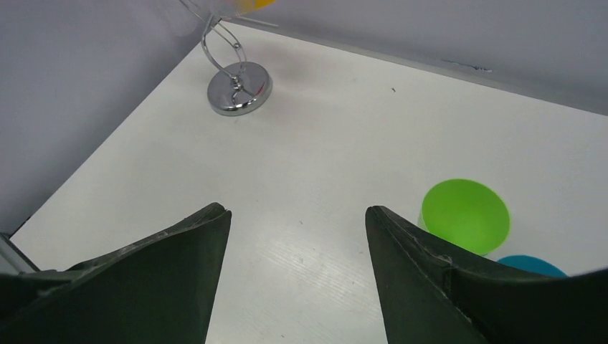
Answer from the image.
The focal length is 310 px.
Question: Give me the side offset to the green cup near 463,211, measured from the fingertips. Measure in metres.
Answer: 0.188 m to the right

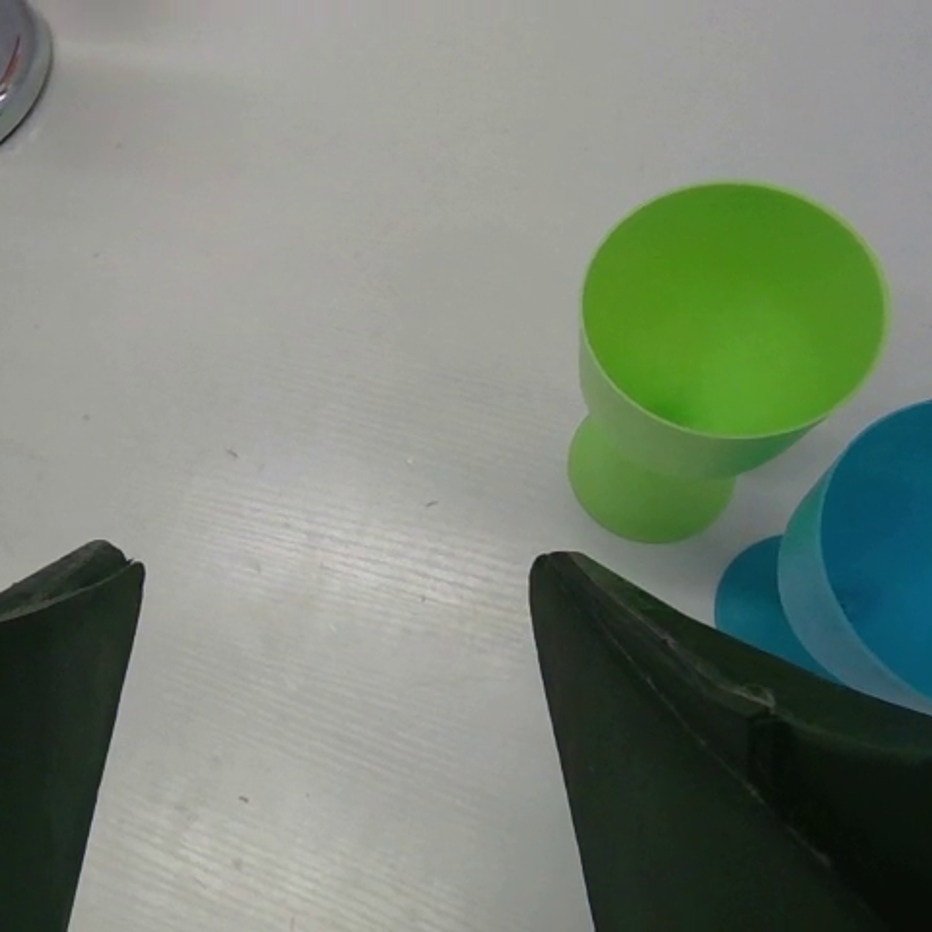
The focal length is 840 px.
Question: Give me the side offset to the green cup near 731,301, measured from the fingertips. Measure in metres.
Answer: 0.133 m to the right

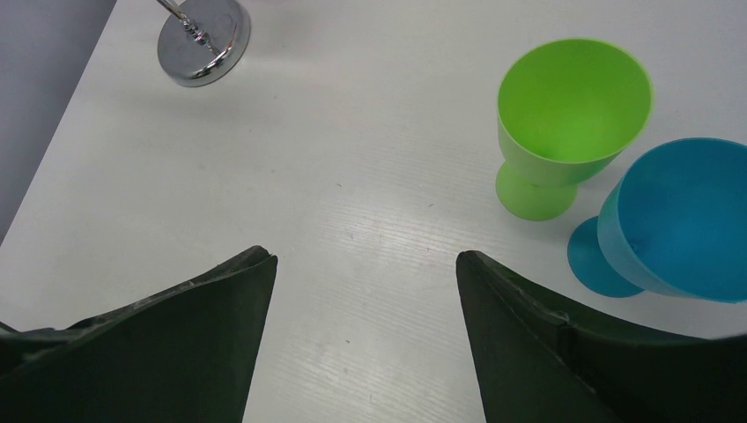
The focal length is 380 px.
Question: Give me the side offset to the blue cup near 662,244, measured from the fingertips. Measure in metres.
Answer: 0.216 m to the right

